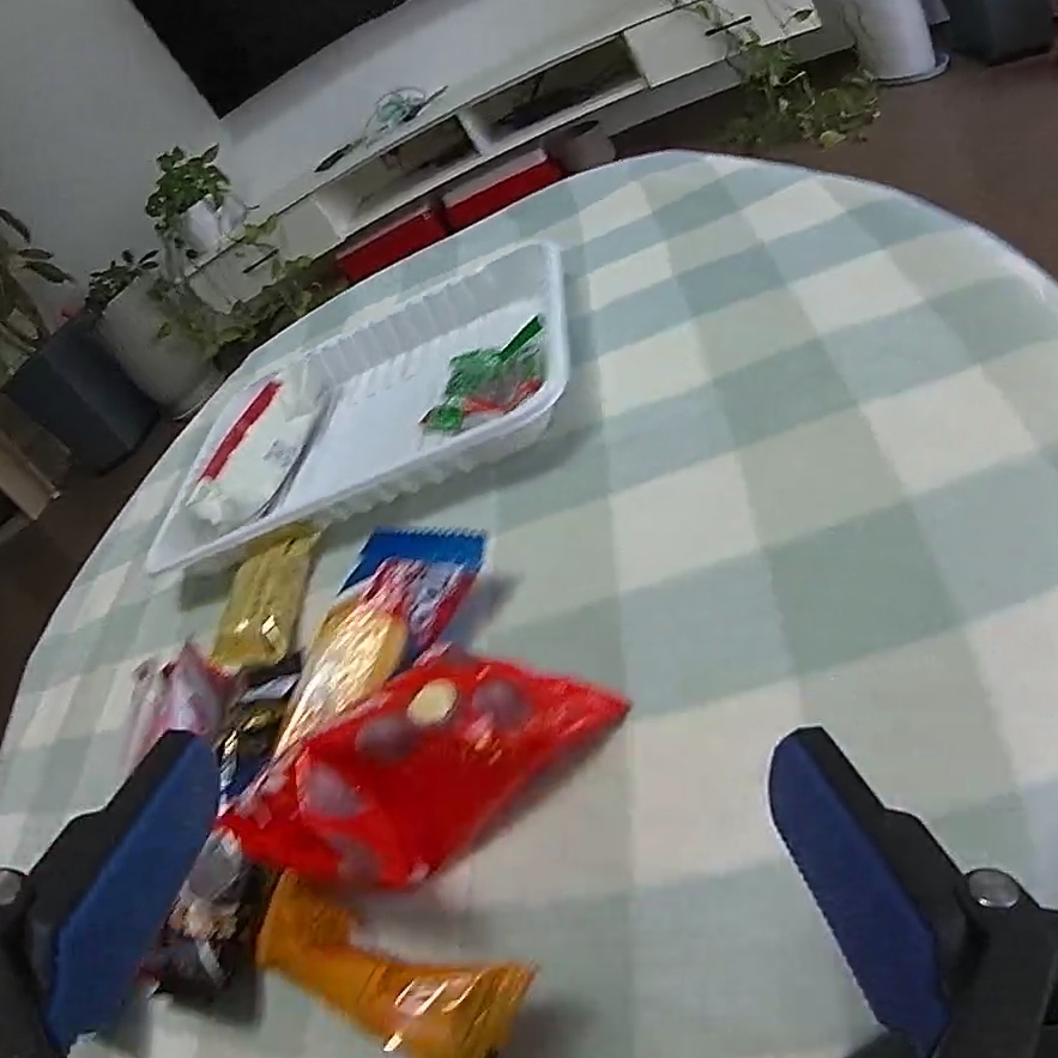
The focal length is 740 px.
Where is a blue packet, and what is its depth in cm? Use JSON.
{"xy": [424, 578], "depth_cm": 27.5}
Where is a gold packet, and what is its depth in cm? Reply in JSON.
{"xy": [263, 602], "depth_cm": 33.5}
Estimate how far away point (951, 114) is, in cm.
135.2
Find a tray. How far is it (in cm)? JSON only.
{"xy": [490, 446], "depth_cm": 34.0}
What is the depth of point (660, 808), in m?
0.192
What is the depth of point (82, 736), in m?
0.389
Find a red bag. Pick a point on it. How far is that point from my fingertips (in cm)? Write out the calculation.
Where the fingertips would meet: pixel (499, 734), depth ~ 12.9 cm
Red bag: pixel (454, 769), depth ~ 20.3 cm
Ahead = object depth - fingertip depth = 20.3 - 12.9 = 7.4 cm
Right of the fingertips ~ -1.2 cm
Down from the fingertips ~ 3.1 cm
Distance = sqrt(ahead**2 + right**2 + down**2) = sqrt(7.4**2 + (-1.2)**2 + 3.1**2) = 8.1 cm
